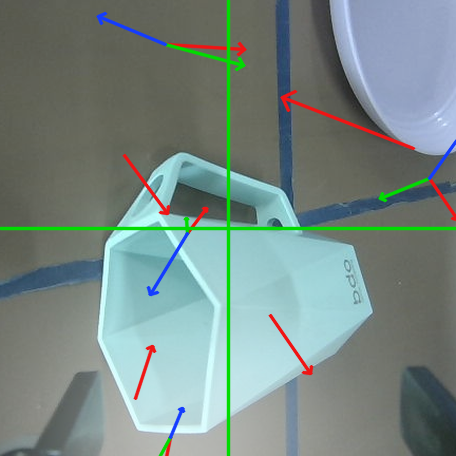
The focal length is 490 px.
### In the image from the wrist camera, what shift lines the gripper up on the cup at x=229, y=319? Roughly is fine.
left 1 centimetre, up 2 centimetres

